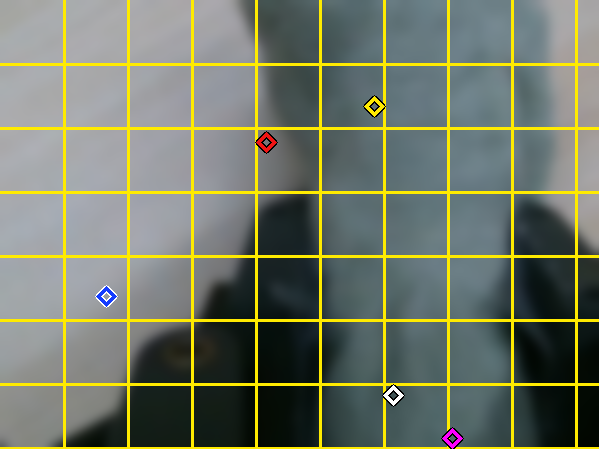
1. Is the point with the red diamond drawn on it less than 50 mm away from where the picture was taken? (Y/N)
N
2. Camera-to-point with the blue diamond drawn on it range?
117 mm
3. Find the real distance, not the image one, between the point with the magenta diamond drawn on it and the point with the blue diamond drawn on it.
66 mm
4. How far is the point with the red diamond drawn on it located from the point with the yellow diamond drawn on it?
34 mm
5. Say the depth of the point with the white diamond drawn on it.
81 mm
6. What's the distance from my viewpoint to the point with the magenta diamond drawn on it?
78 mm
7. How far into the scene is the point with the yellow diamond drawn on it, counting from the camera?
93 mm
